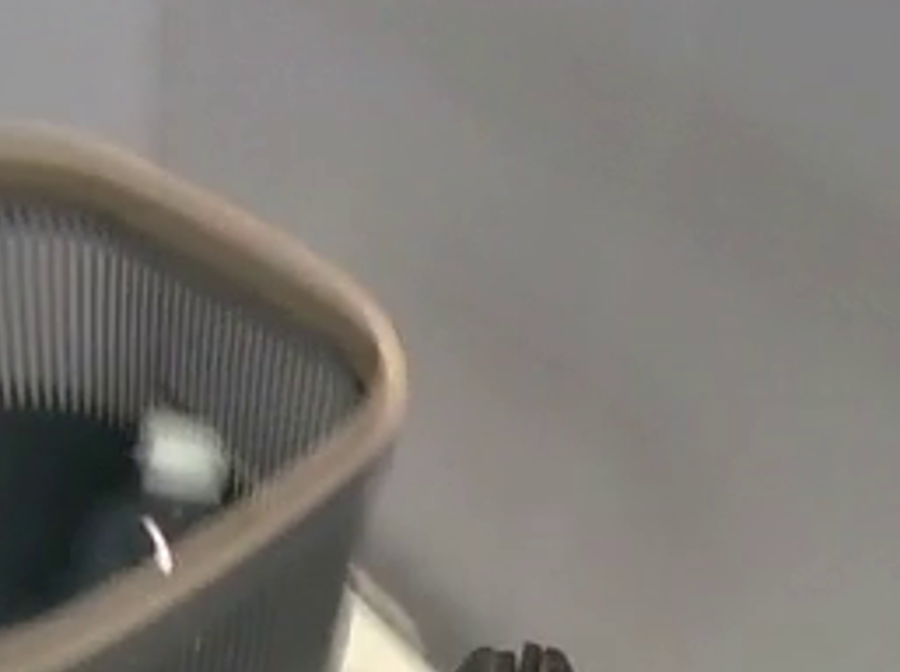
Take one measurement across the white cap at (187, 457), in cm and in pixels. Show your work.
Real span ≈ 3.7 cm
Endpoints: (139, 448), (229, 465)
Span in the image = sqrt((229 - 139)^2 + (465 - 448)^2) = 92 px
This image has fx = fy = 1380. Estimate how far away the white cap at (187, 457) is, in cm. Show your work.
Depth = focal length * real span / span in the image = 1380 * 3.7 / 92 = 55.5 cm
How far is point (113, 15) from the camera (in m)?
0.811
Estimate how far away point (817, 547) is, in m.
0.601
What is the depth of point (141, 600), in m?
0.390
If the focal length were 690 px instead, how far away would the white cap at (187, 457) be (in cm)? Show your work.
Depth = focal length * real span / span in the image = 690 * 3.7 / 92 = 27.8 cm
